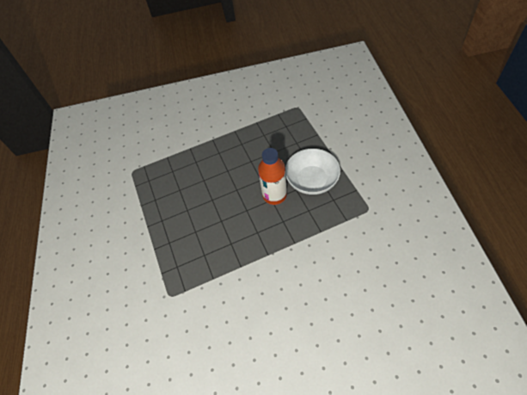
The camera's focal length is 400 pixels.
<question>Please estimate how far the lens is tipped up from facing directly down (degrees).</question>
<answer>33</answer>
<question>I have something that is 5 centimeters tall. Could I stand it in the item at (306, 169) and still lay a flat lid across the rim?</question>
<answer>no</answer>
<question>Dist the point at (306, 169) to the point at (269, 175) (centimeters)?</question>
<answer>15</answer>
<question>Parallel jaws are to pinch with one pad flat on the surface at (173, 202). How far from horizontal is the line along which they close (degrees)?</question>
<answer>90</answer>
